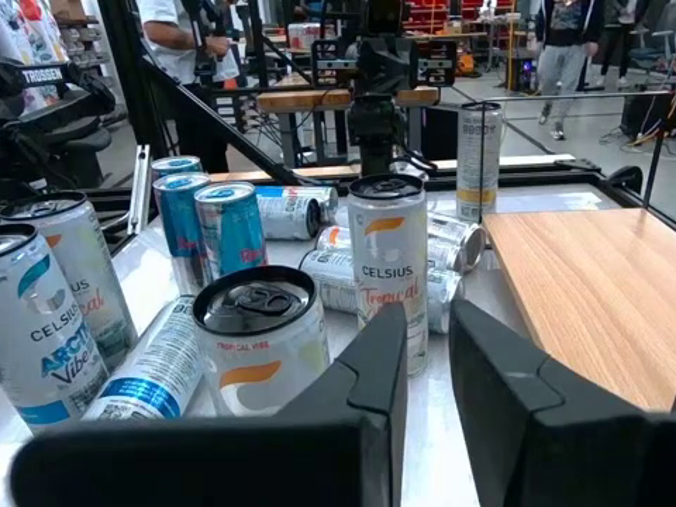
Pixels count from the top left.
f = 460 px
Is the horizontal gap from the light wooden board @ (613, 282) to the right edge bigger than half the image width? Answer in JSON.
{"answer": "no"}
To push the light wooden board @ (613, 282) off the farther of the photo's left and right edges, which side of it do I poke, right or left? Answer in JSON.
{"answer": "right"}
